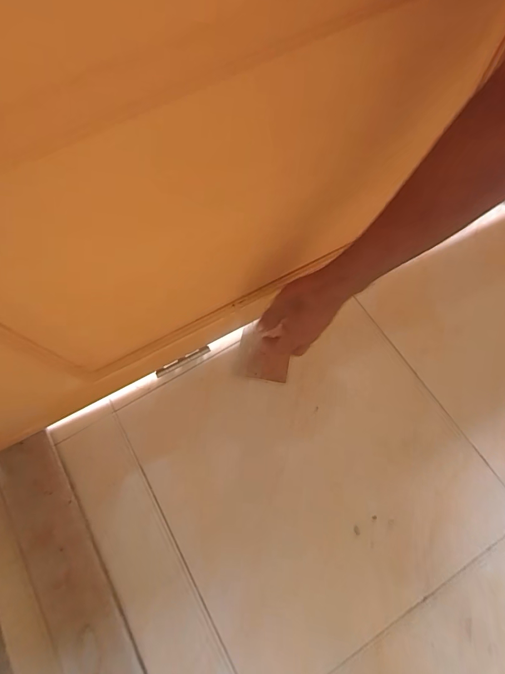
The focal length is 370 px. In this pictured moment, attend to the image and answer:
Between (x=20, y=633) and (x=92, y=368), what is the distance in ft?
1.285

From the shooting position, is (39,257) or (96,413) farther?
(96,413)

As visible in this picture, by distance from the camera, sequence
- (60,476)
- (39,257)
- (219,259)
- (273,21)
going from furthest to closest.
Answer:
(60,476) → (219,259) → (39,257) → (273,21)

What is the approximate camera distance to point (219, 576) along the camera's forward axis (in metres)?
0.574

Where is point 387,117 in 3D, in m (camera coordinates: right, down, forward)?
(0.140, -0.227, 0.387)

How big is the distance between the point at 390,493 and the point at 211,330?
400 mm

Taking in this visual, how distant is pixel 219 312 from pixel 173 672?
51.1cm

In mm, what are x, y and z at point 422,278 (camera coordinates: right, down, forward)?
(336, -115, 740)

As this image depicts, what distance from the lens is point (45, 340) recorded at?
0.437 meters

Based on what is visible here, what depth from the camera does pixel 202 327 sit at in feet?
1.989

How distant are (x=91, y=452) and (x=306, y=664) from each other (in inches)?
17.92

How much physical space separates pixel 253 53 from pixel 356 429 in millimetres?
570

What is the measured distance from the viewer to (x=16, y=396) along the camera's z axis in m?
0.500

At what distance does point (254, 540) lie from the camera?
595 millimetres

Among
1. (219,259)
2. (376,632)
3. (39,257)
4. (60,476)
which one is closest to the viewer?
(39,257)

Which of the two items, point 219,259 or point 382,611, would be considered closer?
point 219,259

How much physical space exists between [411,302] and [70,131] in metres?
0.643

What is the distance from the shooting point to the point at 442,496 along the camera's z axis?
61.4 cm

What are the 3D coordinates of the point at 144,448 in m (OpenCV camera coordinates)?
(-0.187, 0.192, 0.649)

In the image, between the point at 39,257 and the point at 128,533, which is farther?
the point at 128,533

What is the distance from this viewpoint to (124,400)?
680 mm

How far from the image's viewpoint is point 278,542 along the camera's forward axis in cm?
59.5

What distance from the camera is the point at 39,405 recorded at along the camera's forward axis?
55.8cm
